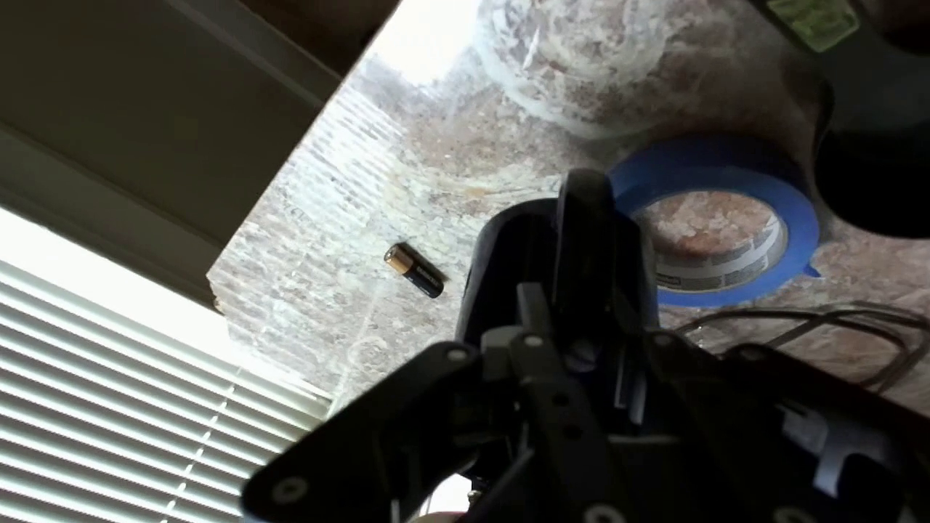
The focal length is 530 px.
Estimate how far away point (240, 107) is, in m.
0.810
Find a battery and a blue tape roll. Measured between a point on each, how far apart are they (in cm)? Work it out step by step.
Battery: at (415, 272), depth ≈ 37.1 cm
Blue tape roll: at (800, 221), depth ≈ 25.0 cm
Gap across the image ≈ 19.4 cm
Depth gap = 37.1 - 25.0 = 12.1 cm
Straight-line distance = sqrt(gap across the image^2 + depth gap^2) = sqrt(19.4^2 + 12.1^2) = 22.9 cm
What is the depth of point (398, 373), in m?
0.114
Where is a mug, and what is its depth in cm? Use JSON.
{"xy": [487, 280], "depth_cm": 21.3}
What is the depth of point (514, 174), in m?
0.299
